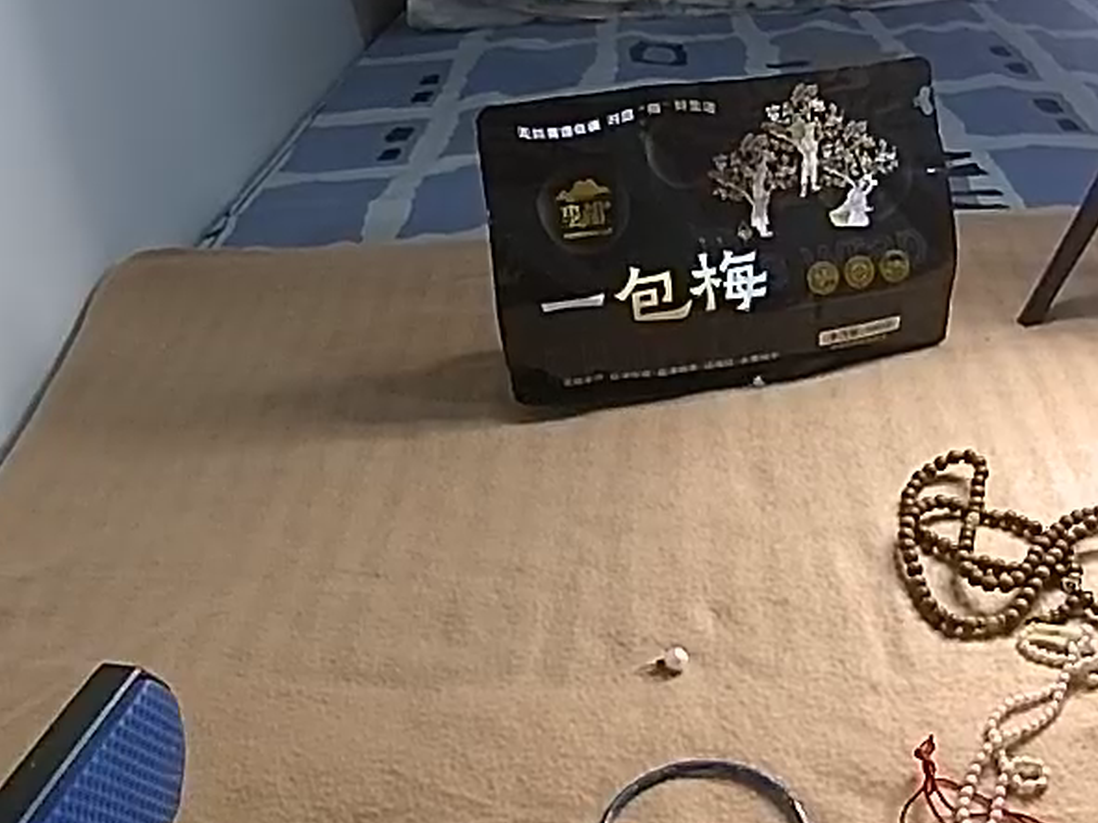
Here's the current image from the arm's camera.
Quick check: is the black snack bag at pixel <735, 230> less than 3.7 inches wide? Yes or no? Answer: No.
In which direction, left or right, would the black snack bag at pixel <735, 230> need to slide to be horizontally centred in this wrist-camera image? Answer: left
